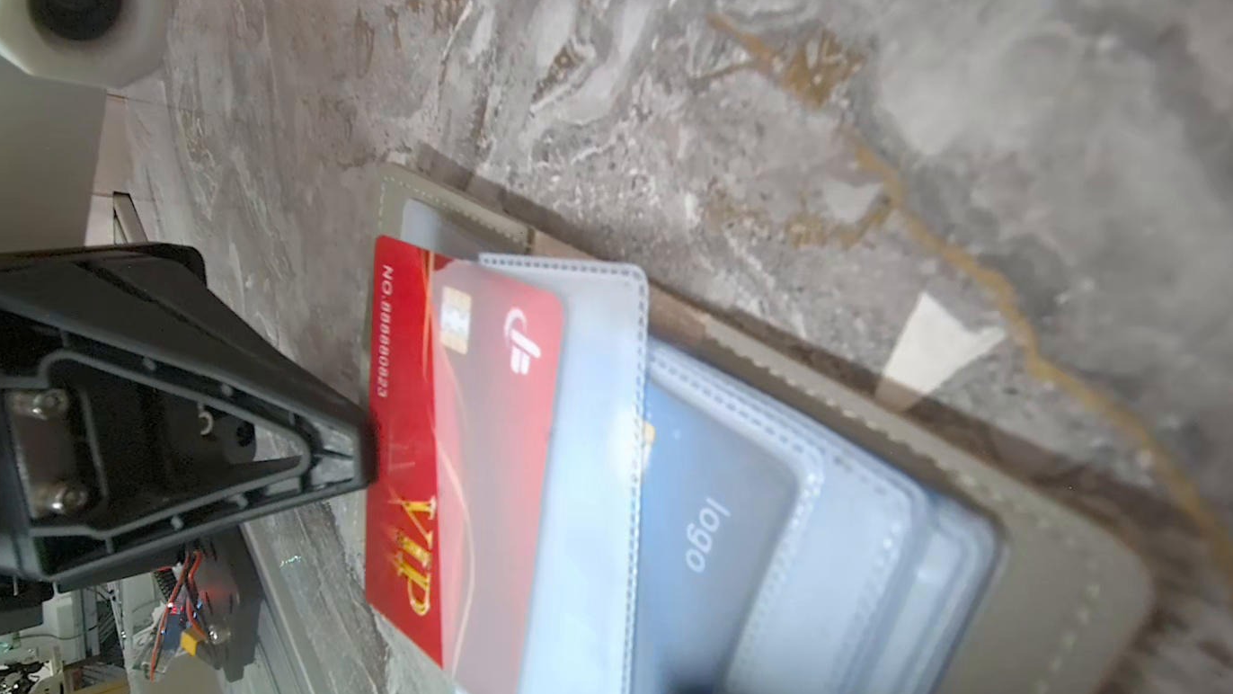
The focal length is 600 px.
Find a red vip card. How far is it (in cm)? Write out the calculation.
Position in the image: (463, 327)
Opposite edges: (429, 655), (471, 263)
Apparent span = √((471 − 429)² + (655 − 263)²) = 394 px
True span ≈ 8.4 cm
Distance from the camera = focal length × true span / apparent span = 600 × 8.4 / 394 = 12.8 cm
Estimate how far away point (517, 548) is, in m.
0.12
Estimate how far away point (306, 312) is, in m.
0.21
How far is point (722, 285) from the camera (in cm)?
9.2
